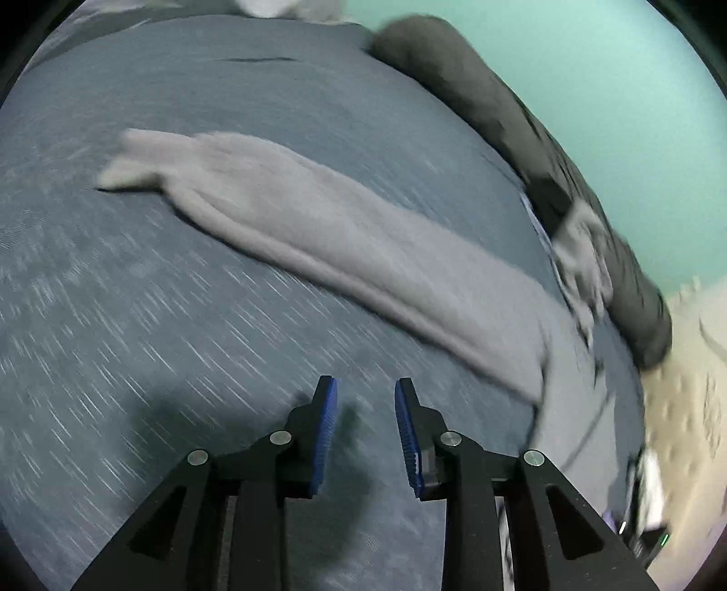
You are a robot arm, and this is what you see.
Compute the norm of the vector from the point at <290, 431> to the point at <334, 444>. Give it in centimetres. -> 7.3
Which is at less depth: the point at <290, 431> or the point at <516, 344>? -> point at <290, 431>
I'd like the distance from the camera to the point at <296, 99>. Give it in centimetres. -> 24.8
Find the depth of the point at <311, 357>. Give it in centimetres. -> 15.8
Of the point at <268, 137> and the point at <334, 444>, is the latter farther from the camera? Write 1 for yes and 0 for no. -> 0
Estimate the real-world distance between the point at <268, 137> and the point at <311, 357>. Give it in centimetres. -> 19.0
